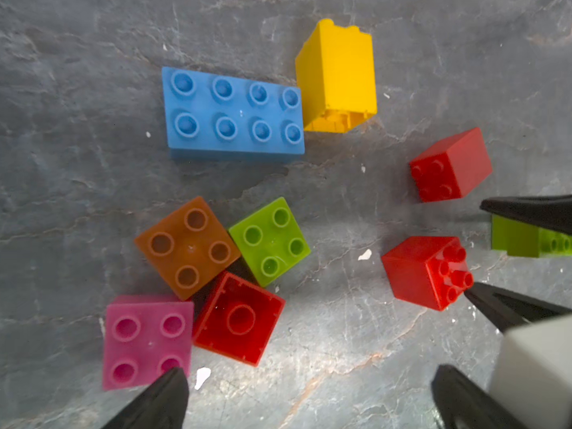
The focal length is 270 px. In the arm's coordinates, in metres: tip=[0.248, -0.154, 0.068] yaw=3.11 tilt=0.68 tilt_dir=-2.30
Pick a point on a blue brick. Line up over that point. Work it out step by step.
Blue brick: pixel (233, 112)
Spot straight below the gripper: (258, 335)
Error right in the picture ~ -0.019 m
Error up in the picture ~ 0.104 m
Picture right, in the arm's axes = (cos(yaw), sin(yaw)) = (cos(3.11), sin(3.11)) = (-1.000, 0.032)
Picture up, in the arm's axes = (-sin(yaw), cos(yaw)) = (-0.032, -1.000)
Move = error right * picture right + error up * picture up = -0.019 * (-1.000, 0.032) + 0.104 * (-0.032, -1.000) = (0.016, -0.105) m
Goal = tip + move = (0.248, -0.154) + (0.016, -0.105) = (0.264, -0.259) m
Distance to move = sqrt(0.016**2 + (-0.105)**2) = 0.106 m
Already lined up (within 0.02 m)? 0.106 >= 0.02, so no
